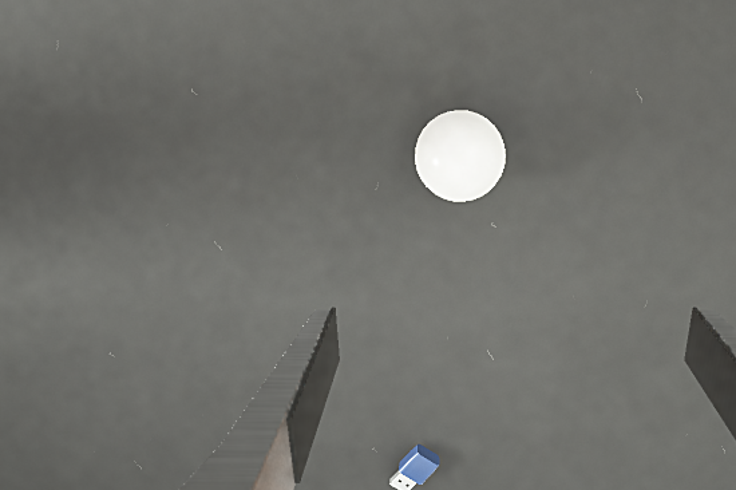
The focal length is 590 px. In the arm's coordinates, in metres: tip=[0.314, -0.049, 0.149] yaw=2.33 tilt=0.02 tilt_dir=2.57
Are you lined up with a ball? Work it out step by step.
Ball: pixel (459, 155)
Where the gripper would land: (471, 148)
Offset right in the image ≈ -0.005 m
Offset up in the image ≈ -0.002 m
Image right, in the arm's axes = (cos(yaw), sin(yaw)) = (cos(2.33), sin(2.33)) = (-0.688, 0.725)
Image up, in the arm's axes = (-sin(yaw), cos(yaw)) = (-0.725, -0.688)
Move = offset right × image right + offset up × image up = -0.005 × (-0.688, 0.725) + (-0.002) × (-0.725, -0.688) = (0.005, -0.002) m
Goal = tip + move = (0.314, -0.049) + (0.005, -0.002) = (0.319, -0.051) m
Length of the move = √(0.005² + (-0.002)²) = 0.005 m
Lined up (within 0.02 m)? 0.005 < 0.02, so yes
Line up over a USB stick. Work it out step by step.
USB stick: pixel (415, 469)
Where the gripper would land: (471, 148)
Offset right in the image ≈ -0.028 m
Offset up in the image ≈ -0.192 m
Image right, in the arm's axes = (cos(yaw), sin(yaw)) = (cos(2.33), sin(2.33)) = (-0.688, 0.725)
Image up, in the arm's axes = (-sin(yaw), cos(yaw)) = (-0.725, -0.688)
Move = offset right × image right + offset up × image up = -0.028 × (-0.688, 0.725) + (-0.192) × (-0.725, -0.688) = (0.158, 0.112) m
Goal = tip + move = (0.314, -0.049) + (0.158, 0.112) = (0.472, 0.063) m
Length of the move = √(0.158² + 0.112²) = 0.194 m
Already lined up (within 0.02 m)? 0.194 ≥ 0.02, so no
